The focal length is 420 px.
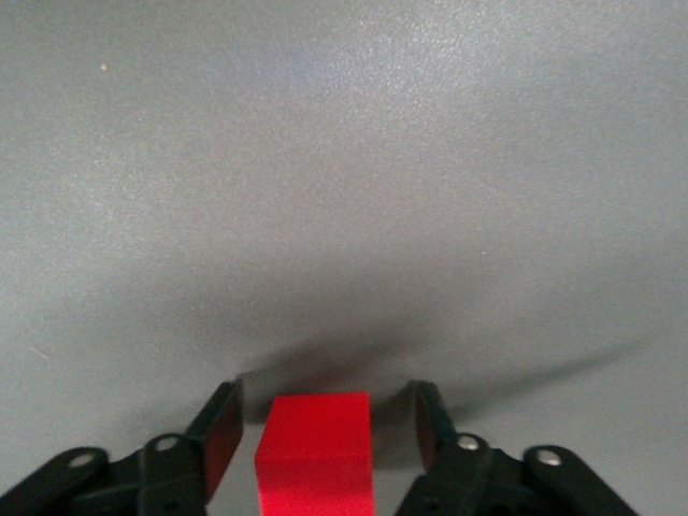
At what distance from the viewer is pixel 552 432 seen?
6.24 inches

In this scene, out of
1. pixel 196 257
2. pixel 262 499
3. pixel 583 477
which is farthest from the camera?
pixel 196 257

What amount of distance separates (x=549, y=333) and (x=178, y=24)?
0.537ft

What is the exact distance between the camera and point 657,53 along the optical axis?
0.13 meters

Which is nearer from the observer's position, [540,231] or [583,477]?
[583,477]

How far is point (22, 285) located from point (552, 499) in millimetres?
179

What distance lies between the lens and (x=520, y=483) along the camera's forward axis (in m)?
0.10

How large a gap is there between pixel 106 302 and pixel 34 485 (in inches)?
2.62

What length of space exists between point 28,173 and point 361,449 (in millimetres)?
143

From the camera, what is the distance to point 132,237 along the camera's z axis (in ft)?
0.47

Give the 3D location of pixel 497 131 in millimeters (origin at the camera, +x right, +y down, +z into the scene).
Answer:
(49, -42, 136)

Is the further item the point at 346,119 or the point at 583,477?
the point at 346,119

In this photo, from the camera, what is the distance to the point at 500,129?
0.14 metres

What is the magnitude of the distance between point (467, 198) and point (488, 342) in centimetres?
5.3

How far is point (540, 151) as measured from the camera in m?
0.14

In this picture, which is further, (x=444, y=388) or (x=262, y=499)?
(x=444, y=388)

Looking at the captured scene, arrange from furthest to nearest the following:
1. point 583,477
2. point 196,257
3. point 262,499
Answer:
point 196,257 > point 262,499 > point 583,477

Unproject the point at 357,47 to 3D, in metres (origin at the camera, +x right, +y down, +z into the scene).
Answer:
(0.003, -0.067, 0.131)

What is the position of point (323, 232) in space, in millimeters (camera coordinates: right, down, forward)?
(-8, -9, 144)

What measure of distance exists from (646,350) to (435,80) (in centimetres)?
12.3

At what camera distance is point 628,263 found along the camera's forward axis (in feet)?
0.47

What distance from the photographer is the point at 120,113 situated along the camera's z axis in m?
0.14

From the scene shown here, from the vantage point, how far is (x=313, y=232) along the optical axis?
14.4 cm
